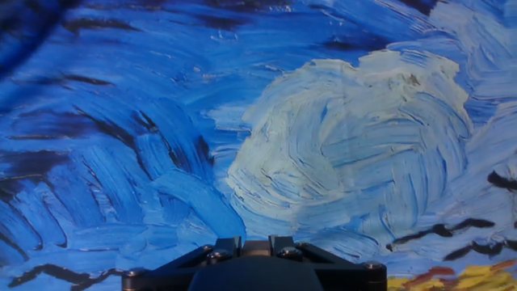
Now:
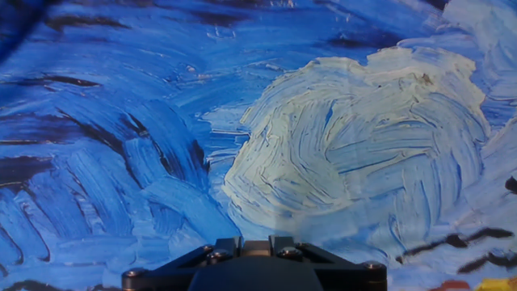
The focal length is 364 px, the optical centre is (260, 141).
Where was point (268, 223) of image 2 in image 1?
[268, 213]
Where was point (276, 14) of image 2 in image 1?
[275, 18]
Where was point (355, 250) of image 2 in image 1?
[348, 238]
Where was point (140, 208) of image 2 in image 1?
[151, 198]
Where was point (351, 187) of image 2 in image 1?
[345, 180]
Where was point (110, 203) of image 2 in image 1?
[122, 193]
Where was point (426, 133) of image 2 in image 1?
[414, 130]
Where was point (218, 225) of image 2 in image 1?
[222, 215]
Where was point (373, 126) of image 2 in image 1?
[365, 123]
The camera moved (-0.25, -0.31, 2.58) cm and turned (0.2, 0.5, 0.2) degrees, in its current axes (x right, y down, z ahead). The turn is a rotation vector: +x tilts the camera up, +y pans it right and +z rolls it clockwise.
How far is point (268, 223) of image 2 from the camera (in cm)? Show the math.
Match in image 1: (268, 213)
Lens distortion: small
Without the rotation = (268, 213) rotated by (-0.2, -0.5, -0.2) degrees = (265, 214)
Shift in y = 214 - 223 = -9 px, too small to triangulate
Depth by eye ~ 31.2 cm
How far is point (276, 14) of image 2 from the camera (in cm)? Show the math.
Match in image 1: (275, 18)
Lens distortion: small
Without the rotation = (275, 18) rotated by (-0.2, -0.5, -0.2) degrees = (271, 19)
Shift in x = 271 - 276 = -5 px, too small to triangulate
Depth by eye ~ 29.8 cm
